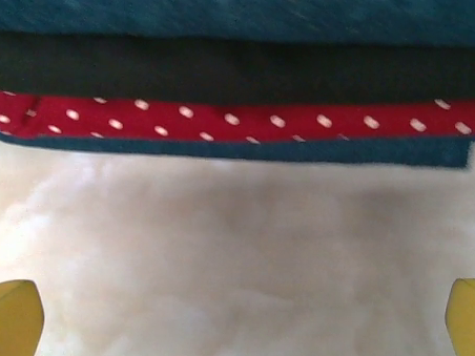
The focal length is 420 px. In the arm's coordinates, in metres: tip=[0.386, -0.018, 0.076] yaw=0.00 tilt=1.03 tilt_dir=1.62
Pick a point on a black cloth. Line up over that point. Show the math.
Black cloth: at (211, 71)
Where the gripper would land: (260, 341)
Offset right in the picture ≈ -0.009 m
Offset up in the picture ≈ 0.062 m
Picture right, in the arm's axes = (cos(yaw), sin(yaw)) = (cos(0.00), sin(0.00)) = (1.000, 0.000)
Picture up, in the arm's axes = (-sin(yaw), cos(yaw)) = (0.000, 1.000)
Move = offset right × picture right + offset up × picture up = -0.009 × (1.000, 0.000) + 0.062 × (0.000, 1.000) = (-0.009, 0.062) m
Goal = tip + move = (0.386, -0.018) + (-0.009, 0.062) = (0.377, 0.044) m
Distance to move = √((-0.009)² + 0.062²) = 0.063 m
Lined up already (within 0.02 m)? 0.063 ≥ 0.02, so no
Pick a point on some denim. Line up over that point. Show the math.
Denim: at (414, 151)
Where the gripper would land: (260, 341)
Offset right in the picture ≈ 0.062 m
Offset up in the picture ≈ 0.064 m
Picture right, in the arm's axes = (cos(yaw), sin(yaw)) = (cos(0.00), sin(0.00)) = (1.000, 0.000)
Picture up, in the arm's axes = (-sin(yaw), cos(yaw)) = (0.000, 1.000)
Move = offset right × picture right + offset up × picture up = 0.062 × (1.000, 0.000) + 0.064 × (0.000, 1.000) = (0.062, 0.064) m
Goal = tip + move = (0.386, -0.018) + (0.062, 0.064) = (0.448, 0.046) m
Distance to move = √(0.062² + 0.064²) = 0.089 m
Lined up already (within 0.02 m)? 0.089 ≥ 0.02, so no
